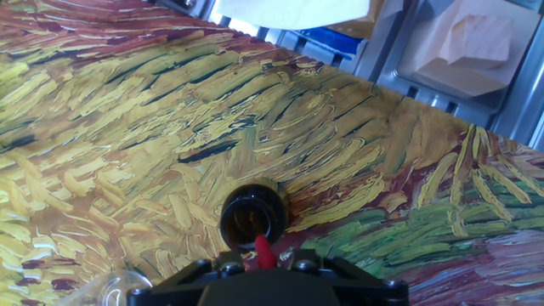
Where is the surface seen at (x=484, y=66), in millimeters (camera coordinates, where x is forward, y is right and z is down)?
(281, 153, -60)

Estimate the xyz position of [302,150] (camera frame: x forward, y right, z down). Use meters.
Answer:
(0.380, 0.027, 0.002)

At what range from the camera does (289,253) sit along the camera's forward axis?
380mm

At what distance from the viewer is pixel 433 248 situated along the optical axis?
370mm

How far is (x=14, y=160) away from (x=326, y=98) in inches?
13.00

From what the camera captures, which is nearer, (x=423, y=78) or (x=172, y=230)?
(x=423, y=78)

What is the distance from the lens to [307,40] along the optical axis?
38.0 centimetres

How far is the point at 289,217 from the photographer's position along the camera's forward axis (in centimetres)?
38.0

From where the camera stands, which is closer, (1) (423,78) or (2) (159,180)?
(1) (423,78)

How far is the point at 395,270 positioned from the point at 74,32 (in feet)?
1.318

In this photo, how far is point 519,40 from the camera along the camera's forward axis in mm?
288

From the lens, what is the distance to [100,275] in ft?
1.296

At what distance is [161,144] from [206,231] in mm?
99

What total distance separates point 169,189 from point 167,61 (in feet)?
0.427

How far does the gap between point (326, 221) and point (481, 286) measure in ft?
0.514

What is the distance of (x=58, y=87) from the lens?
39.8 centimetres

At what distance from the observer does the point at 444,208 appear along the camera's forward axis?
1.211 feet

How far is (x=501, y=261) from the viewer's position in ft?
1.196

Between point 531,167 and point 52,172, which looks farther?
point 52,172

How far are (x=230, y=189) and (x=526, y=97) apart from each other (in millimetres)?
298

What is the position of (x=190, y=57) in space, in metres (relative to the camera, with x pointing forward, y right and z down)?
(0.389, -0.085, -0.093)
